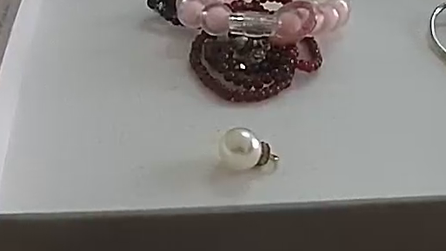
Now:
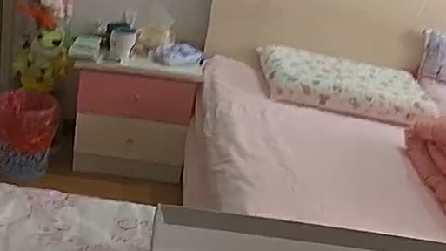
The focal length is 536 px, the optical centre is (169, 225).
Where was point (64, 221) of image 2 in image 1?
out of view
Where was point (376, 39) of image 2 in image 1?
out of view
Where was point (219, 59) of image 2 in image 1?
out of view
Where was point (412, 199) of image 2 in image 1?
out of view
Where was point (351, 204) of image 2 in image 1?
out of view
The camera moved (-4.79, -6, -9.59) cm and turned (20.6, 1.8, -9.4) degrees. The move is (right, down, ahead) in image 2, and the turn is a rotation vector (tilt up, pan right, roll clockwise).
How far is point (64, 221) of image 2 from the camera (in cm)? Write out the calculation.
In image 1: out of view, so can't triangulate
Depth by eye ~ 40.1 cm
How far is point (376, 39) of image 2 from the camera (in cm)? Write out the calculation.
In image 1: out of view, so can't triangulate
Depth by eye ~ 202.2 cm
